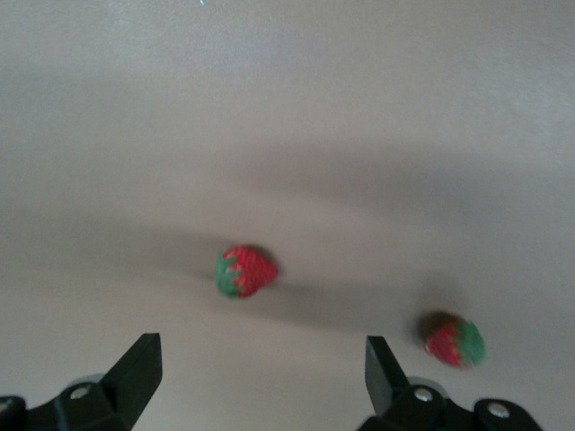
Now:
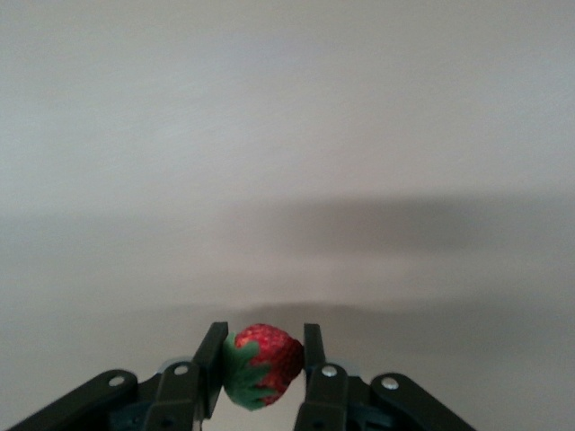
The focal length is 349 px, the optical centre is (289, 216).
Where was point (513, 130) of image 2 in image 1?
[179, 138]
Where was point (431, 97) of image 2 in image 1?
[113, 92]
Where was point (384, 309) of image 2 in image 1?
[70, 258]
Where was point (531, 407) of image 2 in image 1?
[180, 350]
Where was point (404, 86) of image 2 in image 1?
[90, 76]
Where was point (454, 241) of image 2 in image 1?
[127, 218]
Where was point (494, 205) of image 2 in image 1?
[160, 196]
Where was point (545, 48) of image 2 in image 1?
[209, 74]
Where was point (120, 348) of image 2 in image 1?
out of view
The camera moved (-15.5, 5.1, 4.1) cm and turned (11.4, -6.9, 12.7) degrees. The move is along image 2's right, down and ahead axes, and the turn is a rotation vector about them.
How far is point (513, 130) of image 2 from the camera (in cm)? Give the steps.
Same point in image 1: (179, 138)
Lens distortion: small
Corrected for the turn = (179, 138) rotated by (-11.4, 6.9, -12.7) degrees = (219, 230)
Parallax in x = 219 - 513 = -294 px
Pixels from centre = 219 - 289 = -70 px
Depth = (focal length * move right - pixels from centre * move ahead) / parallax = (349 * (-15.5) - (-70) * 4.1) / (-294) = (-5409.5 - (-287)) / (-294) = -5122.5 / (-294) = 17.4 cm
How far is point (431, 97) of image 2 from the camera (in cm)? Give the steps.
Same point in image 1: (113, 92)
Lens distortion: small
Corrected for the turn = (113, 92) rotated by (-11.4, 6.9, -12.7) degrees = (155, 203)
Parallax in x = 155 - 431 = -276 px
Pixels from centre = 155 - 289 = -134 px
Depth = (focal length * move right - pixels from centre * move ahead) / parallax = (349 * (-15.5) - (-134) * 4.1) / (-276) = (-5409.5 - (-549.4)) / (-276) = -4860.1 / (-276) = 17.6 cm
